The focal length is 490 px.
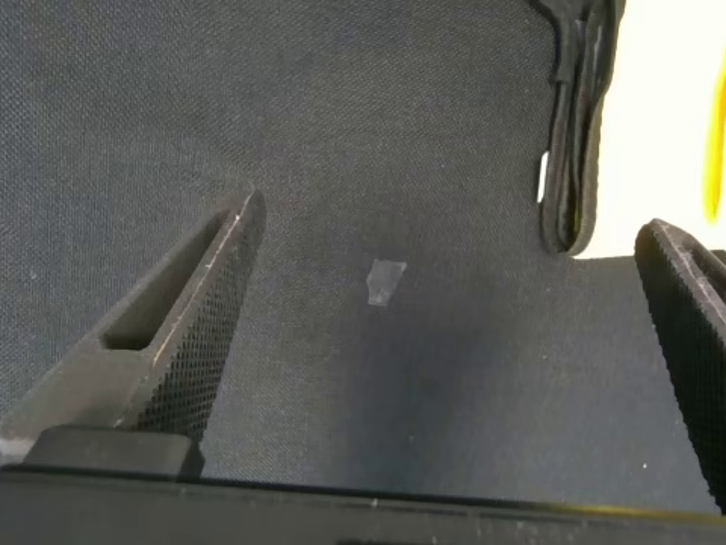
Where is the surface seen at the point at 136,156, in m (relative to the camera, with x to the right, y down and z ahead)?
(-0.100, -0.051, 0.222)

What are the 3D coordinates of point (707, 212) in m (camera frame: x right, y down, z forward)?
(0.209, -0.036, 0.281)

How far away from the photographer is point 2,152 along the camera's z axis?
21.1 cm

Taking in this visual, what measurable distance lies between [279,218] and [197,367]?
0.506ft

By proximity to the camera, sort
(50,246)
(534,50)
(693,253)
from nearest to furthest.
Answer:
(693,253) → (50,246) → (534,50)

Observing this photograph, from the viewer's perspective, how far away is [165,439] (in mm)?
68

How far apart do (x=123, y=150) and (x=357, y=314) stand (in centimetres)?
13.5

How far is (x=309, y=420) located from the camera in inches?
10.80

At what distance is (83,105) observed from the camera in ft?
0.70

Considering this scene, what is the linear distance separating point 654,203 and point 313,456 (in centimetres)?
24.5

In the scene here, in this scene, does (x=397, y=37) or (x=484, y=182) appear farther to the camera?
(x=484, y=182)

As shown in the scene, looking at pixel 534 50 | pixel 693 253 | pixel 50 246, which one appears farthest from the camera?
pixel 534 50

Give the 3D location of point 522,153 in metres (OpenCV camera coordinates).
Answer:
(0.088, -0.066, 0.264)

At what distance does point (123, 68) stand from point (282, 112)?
0.07 meters

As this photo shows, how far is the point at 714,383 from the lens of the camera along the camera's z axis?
0.09 meters

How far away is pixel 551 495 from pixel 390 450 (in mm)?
131

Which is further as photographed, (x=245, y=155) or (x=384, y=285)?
(x=384, y=285)

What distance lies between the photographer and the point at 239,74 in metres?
0.22

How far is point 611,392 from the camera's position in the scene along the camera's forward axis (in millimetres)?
323

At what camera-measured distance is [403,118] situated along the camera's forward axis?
0.24 meters

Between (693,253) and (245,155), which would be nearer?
(693,253)

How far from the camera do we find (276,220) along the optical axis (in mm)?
243

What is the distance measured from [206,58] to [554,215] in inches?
7.78
